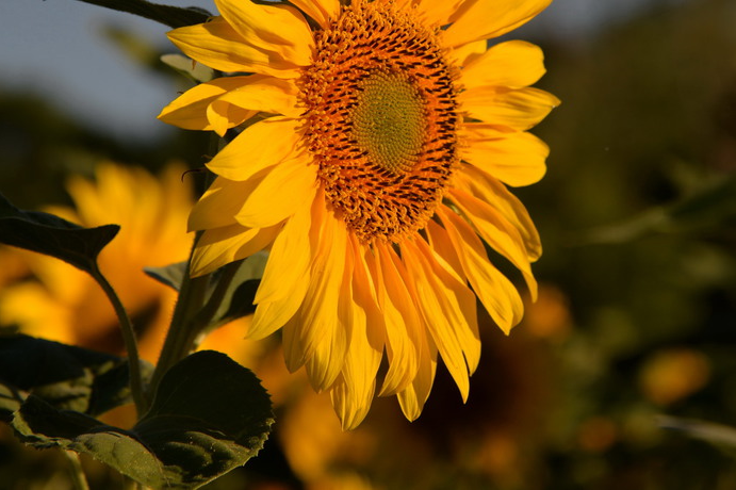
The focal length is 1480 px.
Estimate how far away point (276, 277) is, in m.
0.48
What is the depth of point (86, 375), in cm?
53.5
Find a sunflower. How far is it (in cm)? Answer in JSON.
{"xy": [376, 134], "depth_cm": 54.1}
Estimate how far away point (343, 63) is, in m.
0.52
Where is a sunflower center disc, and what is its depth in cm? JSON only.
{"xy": [381, 119], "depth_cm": 54.7}
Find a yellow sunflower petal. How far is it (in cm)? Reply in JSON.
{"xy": [324, 301], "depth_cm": 49.2}
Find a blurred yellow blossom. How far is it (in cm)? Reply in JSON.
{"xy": [118, 262], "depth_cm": 78.4}
